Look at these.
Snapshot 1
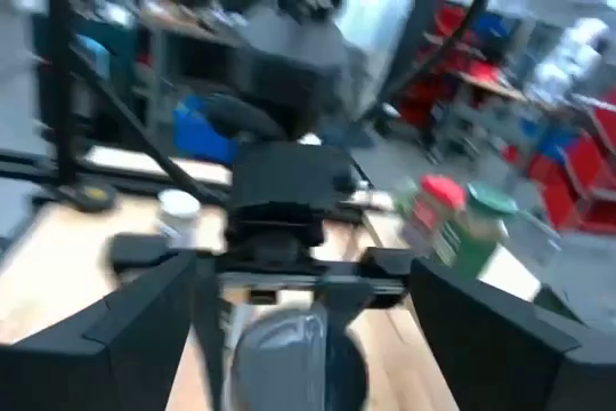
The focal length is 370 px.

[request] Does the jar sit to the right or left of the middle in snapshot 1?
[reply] right
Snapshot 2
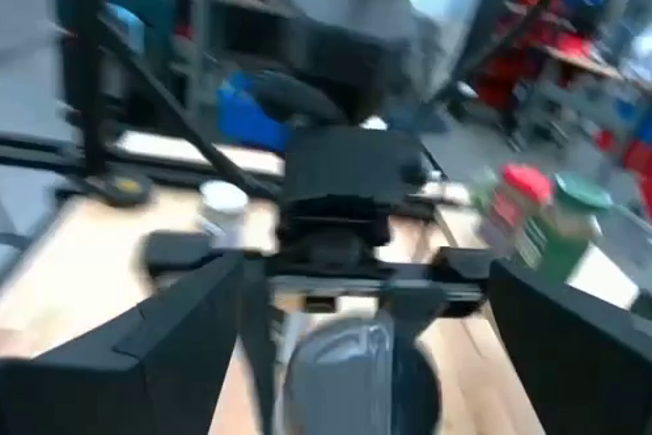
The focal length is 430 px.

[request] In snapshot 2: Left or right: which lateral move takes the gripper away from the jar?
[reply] left
